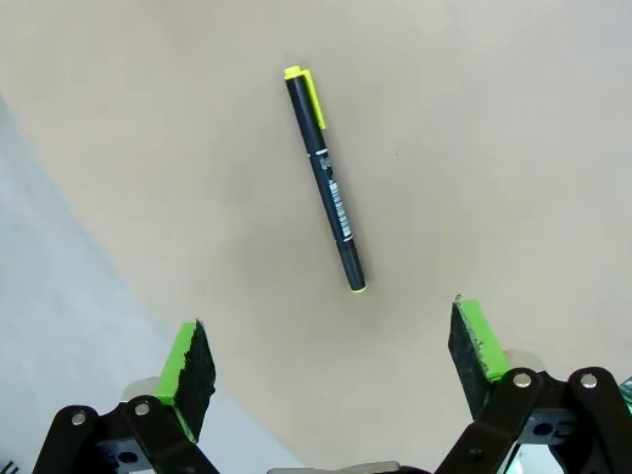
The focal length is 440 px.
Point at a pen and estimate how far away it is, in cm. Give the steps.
Position in the image: (326, 178)
Edge pixels: (294, 66), (359, 292)
Size in pixels = √((359 - 294)² + (292 - 66)²) = 235 px
Real size ≈ 13.6 cm
Depth = focal length × real size / size in pixels = 440 × 13.6 / 235 = 25.5 cm
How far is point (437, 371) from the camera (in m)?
0.276
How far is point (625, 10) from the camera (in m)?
0.191
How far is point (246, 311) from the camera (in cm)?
28.9
